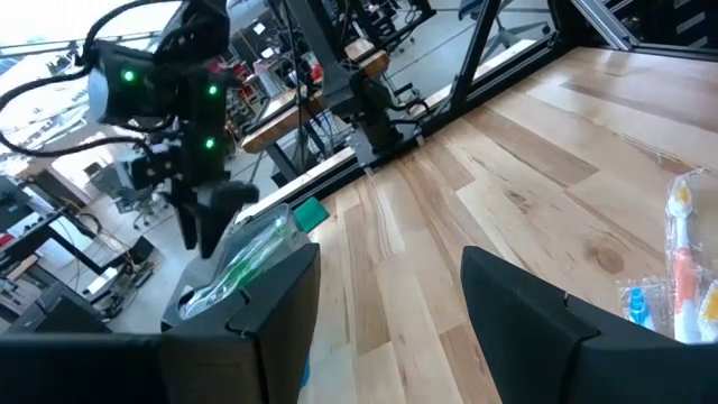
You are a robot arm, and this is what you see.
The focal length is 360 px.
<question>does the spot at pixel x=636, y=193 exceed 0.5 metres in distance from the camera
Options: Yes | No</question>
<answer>No</answer>
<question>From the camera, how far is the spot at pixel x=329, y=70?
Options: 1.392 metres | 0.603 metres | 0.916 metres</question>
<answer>0.603 metres</answer>
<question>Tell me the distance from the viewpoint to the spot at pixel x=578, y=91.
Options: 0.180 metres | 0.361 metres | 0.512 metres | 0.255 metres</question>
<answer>0.512 metres</answer>
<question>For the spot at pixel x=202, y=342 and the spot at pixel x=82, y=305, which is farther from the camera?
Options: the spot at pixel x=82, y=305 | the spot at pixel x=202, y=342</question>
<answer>the spot at pixel x=82, y=305</answer>
